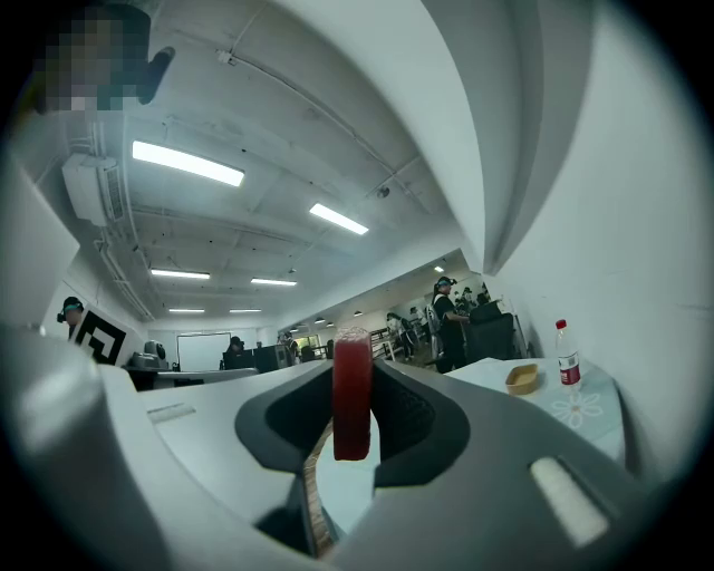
How far does the camera sit from the surface at (214, 223) in feet?
Answer:
Roughly 8.6 ft.
Which of the two, the surface at (432, 176) or the surface at (218, 347), is further from the camera?
Answer:
Probably the surface at (218, 347).
If you stretched a string from the surface at (432, 176) straight to the surface at (327, 280), how long would it be in feet?
Answer:
Somewhere around 13.8 ft.
What's the distance from my viewpoint to the surface at (318, 211) in feet?
Answer:
About 7.5 ft.
